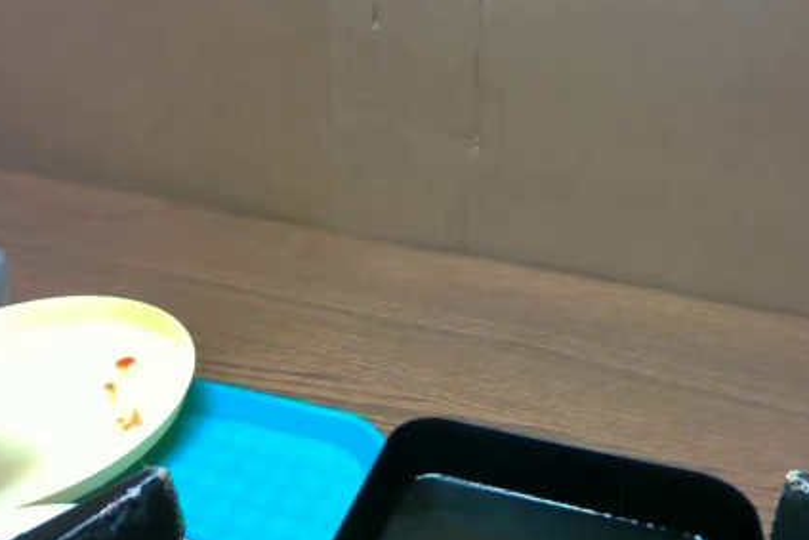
**What distance is the plate at (6,432) from the robot's fingertips, in mm? Number only.**
378

